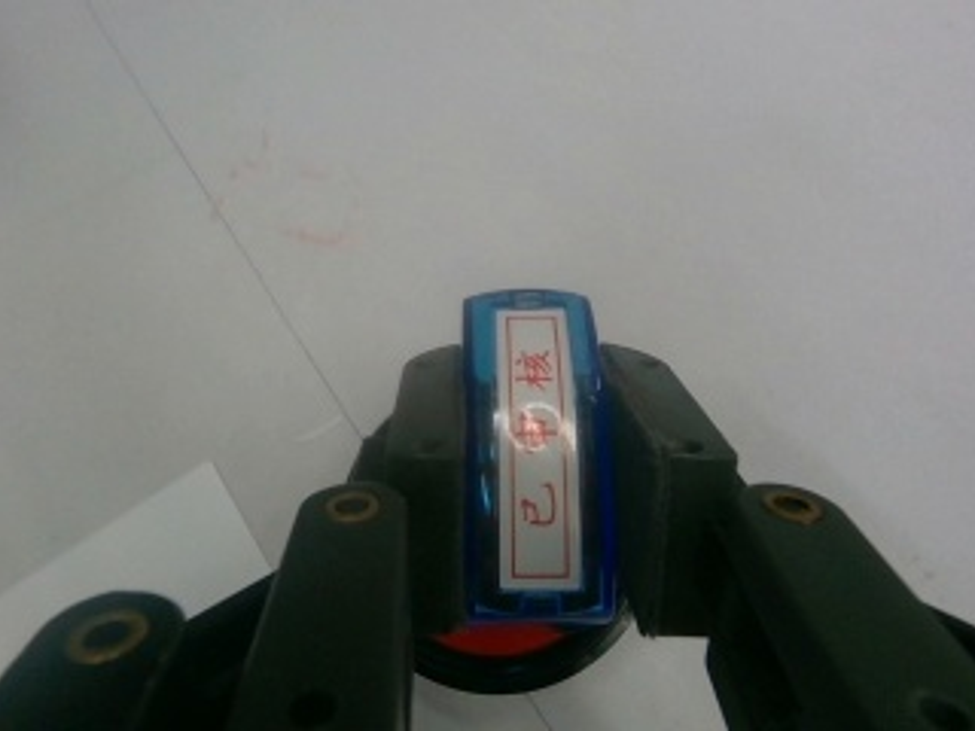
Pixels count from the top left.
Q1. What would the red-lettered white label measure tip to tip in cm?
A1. 3.9

